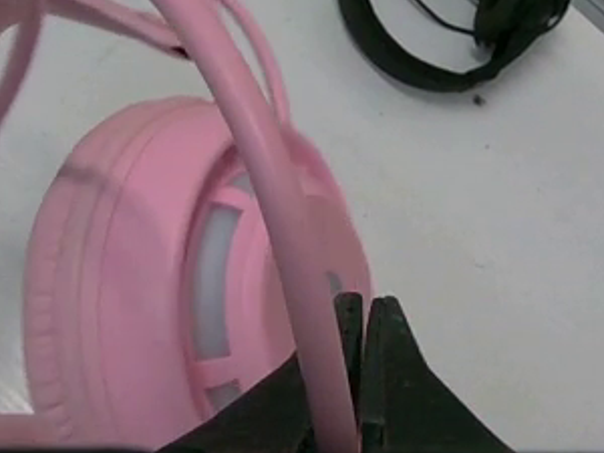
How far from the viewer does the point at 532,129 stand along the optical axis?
1.925 ft

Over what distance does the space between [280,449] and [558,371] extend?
0.486 metres

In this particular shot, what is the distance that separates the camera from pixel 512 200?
56.1 centimetres

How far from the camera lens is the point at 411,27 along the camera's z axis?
0.588 metres

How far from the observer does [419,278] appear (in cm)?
52.1

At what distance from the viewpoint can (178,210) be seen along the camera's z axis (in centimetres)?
17.7

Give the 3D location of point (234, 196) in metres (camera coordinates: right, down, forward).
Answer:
(-0.015, -0.007, 0.186)

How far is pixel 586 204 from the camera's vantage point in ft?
1.894

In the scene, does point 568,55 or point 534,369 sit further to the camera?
point 568,55

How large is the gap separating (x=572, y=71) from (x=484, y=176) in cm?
13.6

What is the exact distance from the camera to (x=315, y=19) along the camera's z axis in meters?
0.568

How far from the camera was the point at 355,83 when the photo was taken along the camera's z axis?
55.9 cm

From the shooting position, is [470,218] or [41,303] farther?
[470,218]

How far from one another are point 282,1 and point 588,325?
31.7 cm

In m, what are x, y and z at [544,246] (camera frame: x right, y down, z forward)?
(0.175, 0.015, 0.555)

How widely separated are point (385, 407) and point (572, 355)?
48.0 centimetres

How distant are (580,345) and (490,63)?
210 millimetres

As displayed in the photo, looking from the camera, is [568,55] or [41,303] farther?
[568,55]

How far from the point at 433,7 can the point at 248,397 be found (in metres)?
0.548

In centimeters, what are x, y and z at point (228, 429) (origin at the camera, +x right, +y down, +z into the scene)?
(-0.8, 2.2, 8.6)

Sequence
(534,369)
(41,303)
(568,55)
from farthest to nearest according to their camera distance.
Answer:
1. (568,55)
2. (534,369)
3. (41,303)

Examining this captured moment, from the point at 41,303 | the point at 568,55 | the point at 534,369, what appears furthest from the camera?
the point at 568,55

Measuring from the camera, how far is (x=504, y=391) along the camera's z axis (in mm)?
510
